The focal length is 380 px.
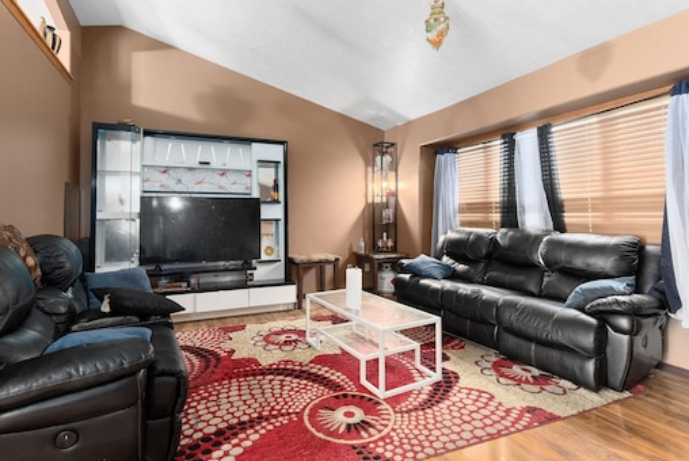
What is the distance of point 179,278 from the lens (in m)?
4.29

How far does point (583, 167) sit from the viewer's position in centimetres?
349

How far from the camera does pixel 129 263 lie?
402cm

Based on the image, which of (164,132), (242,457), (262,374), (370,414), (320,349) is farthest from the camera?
(164,132)

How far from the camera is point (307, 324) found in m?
3.49

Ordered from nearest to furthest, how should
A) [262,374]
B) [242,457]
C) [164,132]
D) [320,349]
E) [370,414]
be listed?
[242,457]
[370,414]
[262,374]
[320,349]
[164,132]

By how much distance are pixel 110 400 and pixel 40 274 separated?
1247mm

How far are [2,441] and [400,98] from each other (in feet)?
14.5

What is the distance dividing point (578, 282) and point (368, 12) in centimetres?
278

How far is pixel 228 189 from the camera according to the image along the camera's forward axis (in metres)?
4.69

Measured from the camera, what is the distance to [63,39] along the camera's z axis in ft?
11.8

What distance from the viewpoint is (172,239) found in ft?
13.8

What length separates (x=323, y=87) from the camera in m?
4.69

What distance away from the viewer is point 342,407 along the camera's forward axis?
2.34m

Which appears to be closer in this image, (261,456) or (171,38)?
(261,456)

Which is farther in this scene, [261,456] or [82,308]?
[82,308]

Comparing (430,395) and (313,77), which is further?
(313,77)

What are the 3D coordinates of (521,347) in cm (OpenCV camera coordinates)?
(129, 85, 292)

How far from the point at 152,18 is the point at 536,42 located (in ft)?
12.3

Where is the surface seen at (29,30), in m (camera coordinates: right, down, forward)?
(-2.25, -1.43, 2.59)

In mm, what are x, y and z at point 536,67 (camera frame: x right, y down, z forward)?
(1700, -1461, 3384)

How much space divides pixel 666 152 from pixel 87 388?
3.61m

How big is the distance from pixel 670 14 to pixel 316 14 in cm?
255
